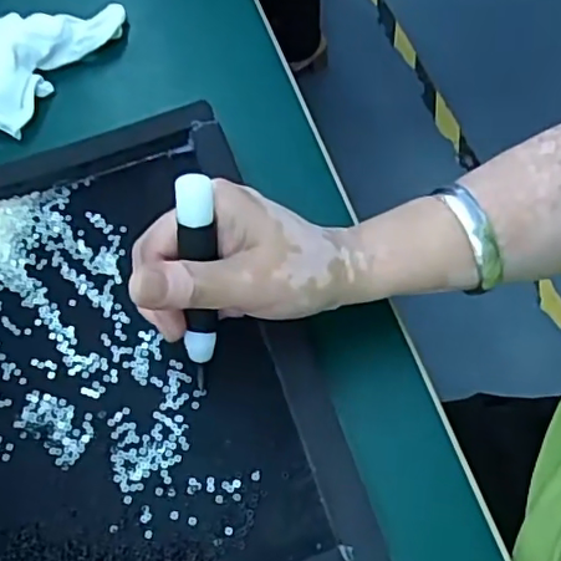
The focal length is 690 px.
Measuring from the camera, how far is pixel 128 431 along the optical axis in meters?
0.357

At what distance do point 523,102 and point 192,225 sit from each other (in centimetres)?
158.3

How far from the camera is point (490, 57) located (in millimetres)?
1668

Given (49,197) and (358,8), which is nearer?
(49,197)

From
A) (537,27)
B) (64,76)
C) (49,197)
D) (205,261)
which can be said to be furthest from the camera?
(537,27)

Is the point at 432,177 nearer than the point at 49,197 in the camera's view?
No

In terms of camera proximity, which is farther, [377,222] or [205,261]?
[377,222]

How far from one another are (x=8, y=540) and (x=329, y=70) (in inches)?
53.98

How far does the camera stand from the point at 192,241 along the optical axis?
1.008ft

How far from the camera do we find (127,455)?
351 mm

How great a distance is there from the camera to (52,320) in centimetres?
39.5

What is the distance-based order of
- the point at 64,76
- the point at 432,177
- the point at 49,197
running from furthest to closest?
the point at 432,177, the point at 64,76, the point at 49,197

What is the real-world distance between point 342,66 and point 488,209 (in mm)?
1273

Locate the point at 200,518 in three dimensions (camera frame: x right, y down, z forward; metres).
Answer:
(-0.039, 0.116, 0.333)

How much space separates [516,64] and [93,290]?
1.518 m

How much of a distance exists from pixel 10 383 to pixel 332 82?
1.267 m

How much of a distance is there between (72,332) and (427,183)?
1.083m

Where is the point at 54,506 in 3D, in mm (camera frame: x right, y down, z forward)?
(-113, 113, 338)

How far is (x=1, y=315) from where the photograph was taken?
401 mm

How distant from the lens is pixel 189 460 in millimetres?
347

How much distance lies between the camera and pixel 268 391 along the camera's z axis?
363 mm

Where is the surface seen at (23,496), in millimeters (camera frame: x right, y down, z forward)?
(-131, 110, 343)

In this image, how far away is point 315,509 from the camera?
0.331 metres
